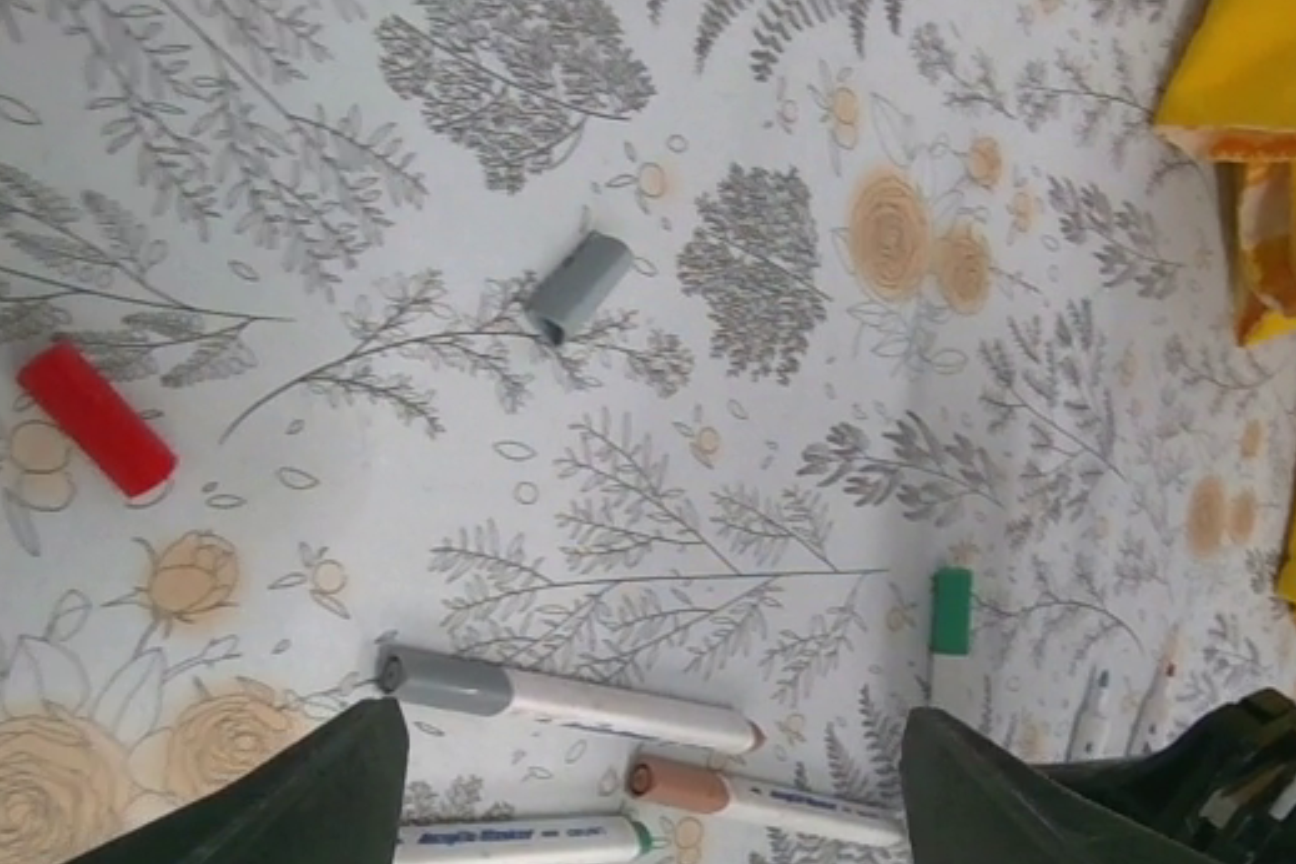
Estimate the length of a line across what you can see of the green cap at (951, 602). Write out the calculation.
True size ~ 3.2 cm
Opposite edges: (950, 655), (953, 568)
Apparent size = sqrt((953 - 950)**2 + (655 - 568)**2) = 87 px
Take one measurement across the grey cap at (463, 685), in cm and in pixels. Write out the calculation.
True size ~ 3.2 cm
Opposite edges: (379, 668), (511, 696)
Apparent size = sqrt((511 - 379)**2 + (696 - 668)**2) = 135 px
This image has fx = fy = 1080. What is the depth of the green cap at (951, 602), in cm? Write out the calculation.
Distance = focal length * true size / apparent size = 1080 * 3.2 / 87 = 39.7 cm
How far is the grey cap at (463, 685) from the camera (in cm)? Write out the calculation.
Distance = focal length * true size / apparent size = 1080 * 3.2 / 135 = 25.6 cm
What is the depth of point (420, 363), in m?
0.252
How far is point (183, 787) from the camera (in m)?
0.231
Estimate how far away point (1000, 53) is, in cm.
37.1
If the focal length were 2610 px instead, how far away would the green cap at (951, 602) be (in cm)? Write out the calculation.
Distance = focal length * true size / apparent size = 2610 * 3.2 / 87 = 96.0 cm
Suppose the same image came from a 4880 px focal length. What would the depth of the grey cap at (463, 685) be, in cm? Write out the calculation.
Distance = focal length * true size / apparent size = 4880 * 3.2 / 135 = 115.7 cm
